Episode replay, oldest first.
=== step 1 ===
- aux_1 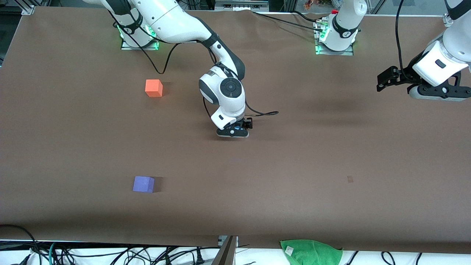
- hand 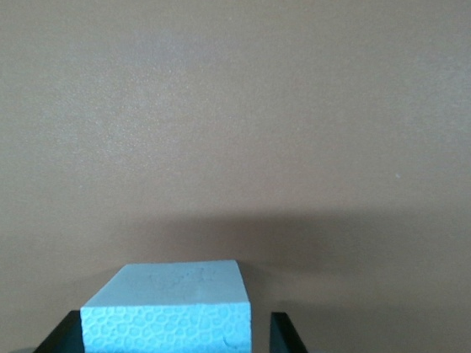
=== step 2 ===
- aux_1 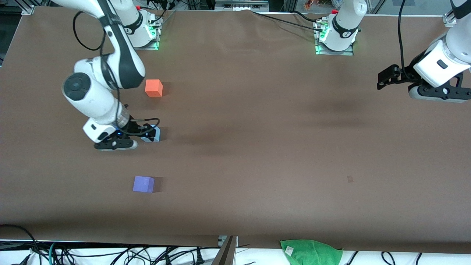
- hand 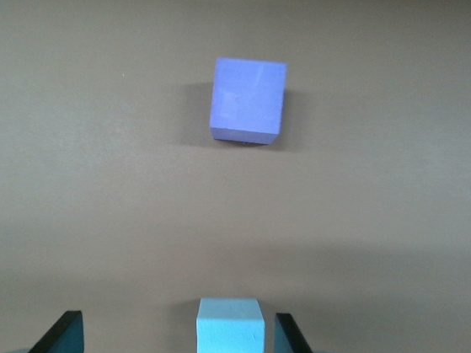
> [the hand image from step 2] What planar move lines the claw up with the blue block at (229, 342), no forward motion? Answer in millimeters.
35 to the right, 77 down
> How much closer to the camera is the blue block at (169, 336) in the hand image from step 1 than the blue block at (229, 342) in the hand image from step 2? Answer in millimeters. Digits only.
174
